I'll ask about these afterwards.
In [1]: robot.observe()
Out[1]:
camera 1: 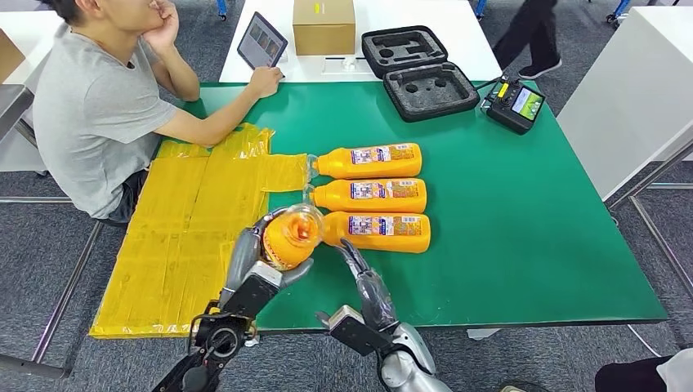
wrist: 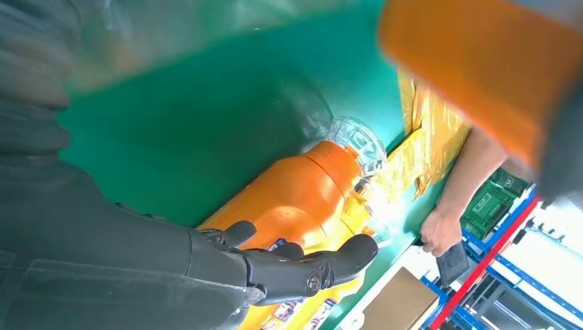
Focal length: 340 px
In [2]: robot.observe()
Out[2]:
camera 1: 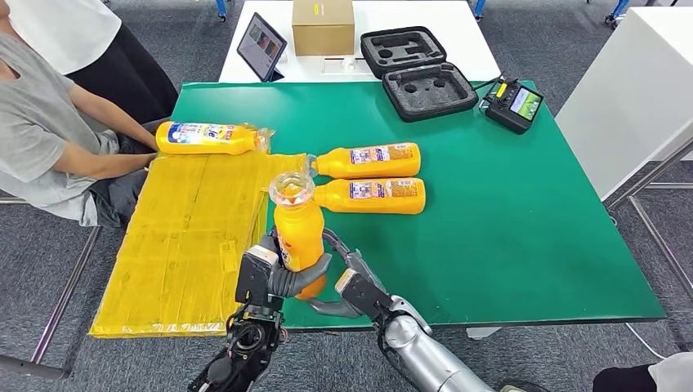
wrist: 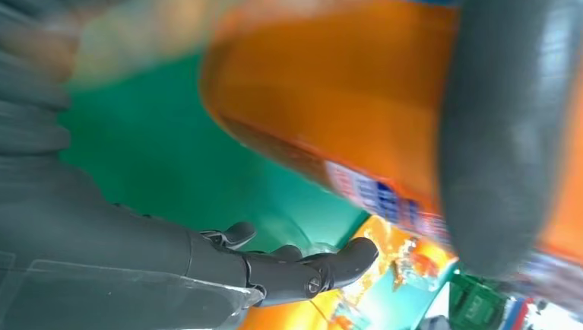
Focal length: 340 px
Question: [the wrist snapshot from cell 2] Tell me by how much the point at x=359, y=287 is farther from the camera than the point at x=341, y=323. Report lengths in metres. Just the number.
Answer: 0.085

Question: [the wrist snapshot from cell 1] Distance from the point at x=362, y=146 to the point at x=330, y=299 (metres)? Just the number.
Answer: 0.224

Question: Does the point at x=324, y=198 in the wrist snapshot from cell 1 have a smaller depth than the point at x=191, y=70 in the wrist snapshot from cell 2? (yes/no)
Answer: No

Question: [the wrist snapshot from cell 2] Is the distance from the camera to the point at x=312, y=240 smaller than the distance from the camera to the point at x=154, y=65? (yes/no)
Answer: No

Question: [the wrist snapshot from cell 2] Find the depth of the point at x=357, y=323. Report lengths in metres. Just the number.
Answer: 0.408

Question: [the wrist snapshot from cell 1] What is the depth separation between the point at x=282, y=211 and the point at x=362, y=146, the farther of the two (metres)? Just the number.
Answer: 0.048

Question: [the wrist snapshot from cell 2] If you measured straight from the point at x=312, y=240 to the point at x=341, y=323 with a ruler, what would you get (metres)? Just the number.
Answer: 0.105

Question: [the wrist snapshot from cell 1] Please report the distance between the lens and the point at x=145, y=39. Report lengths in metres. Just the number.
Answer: 0.179

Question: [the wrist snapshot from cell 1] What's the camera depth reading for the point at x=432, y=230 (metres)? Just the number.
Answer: 0.832

